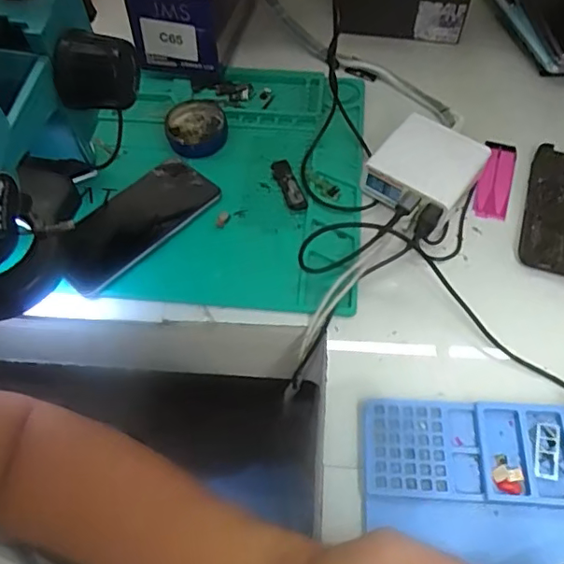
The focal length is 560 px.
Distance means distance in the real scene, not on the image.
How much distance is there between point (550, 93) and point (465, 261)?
242mm

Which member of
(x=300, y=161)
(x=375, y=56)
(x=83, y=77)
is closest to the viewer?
(x=83, y=77)

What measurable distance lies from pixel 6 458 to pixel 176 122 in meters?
0.364

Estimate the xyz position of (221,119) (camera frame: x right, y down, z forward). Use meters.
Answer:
(-0.063, -0.169, 0.585)

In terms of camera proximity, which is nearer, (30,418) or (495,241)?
(30,418)

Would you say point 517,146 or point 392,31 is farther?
point 392,31

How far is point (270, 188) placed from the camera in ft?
1.813

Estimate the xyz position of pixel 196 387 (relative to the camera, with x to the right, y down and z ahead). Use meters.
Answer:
(-0.174, 0.216, 1.142)

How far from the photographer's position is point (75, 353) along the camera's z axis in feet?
1.818

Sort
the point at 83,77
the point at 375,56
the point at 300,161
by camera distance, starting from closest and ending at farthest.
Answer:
the point at 83,77 → the point at 300,161 → the point at 375,56

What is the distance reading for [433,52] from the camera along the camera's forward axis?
65.8 centimetres

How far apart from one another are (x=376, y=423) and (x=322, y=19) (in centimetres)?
54.8

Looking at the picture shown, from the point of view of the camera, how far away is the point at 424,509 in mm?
385

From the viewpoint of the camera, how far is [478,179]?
1.743 feet

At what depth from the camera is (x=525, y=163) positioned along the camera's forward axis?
1.819 ft

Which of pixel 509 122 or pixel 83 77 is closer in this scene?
pixel 83 77

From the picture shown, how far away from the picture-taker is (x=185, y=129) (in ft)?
1.947

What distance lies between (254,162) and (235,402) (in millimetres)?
670

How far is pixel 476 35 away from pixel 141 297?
49.4 cm

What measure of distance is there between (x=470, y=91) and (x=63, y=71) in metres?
0.434

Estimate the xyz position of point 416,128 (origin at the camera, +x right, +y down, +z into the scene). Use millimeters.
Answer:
(125, -142, 519)

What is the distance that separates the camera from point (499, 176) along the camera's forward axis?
0.547m

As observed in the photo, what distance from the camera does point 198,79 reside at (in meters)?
0.633
